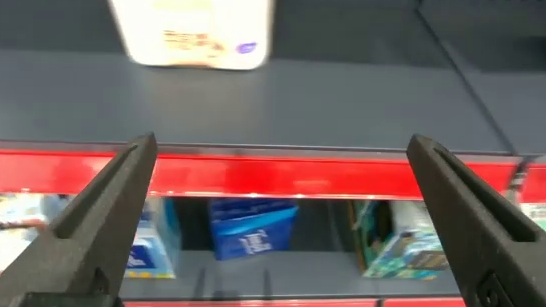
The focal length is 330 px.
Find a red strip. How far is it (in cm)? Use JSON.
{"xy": [447, 306], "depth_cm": 63.4}
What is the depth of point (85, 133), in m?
0.29
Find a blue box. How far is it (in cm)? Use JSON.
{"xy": [251, 221], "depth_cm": 55.3}
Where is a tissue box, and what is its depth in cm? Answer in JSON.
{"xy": [155, 248], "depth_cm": 53.0}
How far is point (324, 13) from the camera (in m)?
0.47
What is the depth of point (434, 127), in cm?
32.3
